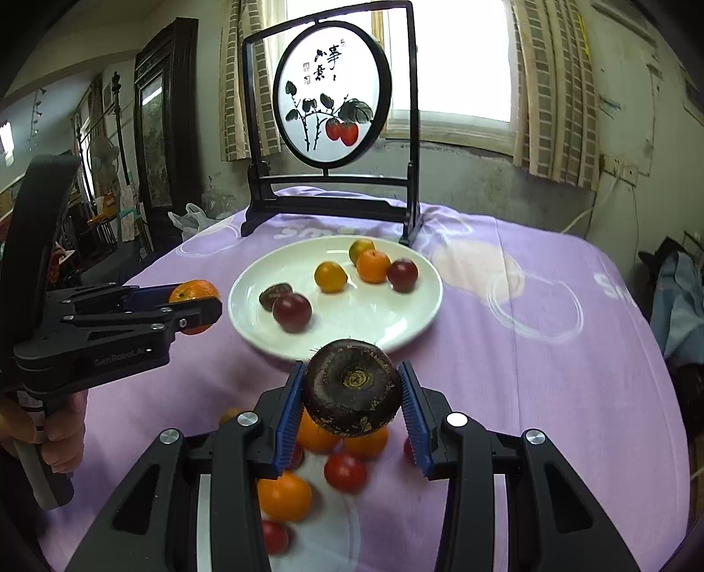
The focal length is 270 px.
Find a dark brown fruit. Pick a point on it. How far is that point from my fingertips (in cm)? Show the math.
Where the fingertips would meet: at (355, 374), depth ≈ 12.9 cm
Dark brown fruit: at (272, 292), depth ≈ 31.0 cm
Forward = object depth - fingertip depth = 31.0 - 12.9 = 18.1 cm
Right of the fingertips ≈ -9.6 cm
Down from the fingertips ≈ -4.5 cm
Total distance = √(forward² + right² + down²) = √(18.1² + (-9.6)² + (-4.5)²) = 21.0 cm
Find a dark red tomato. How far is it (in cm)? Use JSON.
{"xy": [346, 473], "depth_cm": 15.3}
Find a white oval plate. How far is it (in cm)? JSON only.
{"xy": [375, 314], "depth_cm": 31.1}
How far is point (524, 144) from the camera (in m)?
0.653
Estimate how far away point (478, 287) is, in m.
0.339
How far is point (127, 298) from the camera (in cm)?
14.3
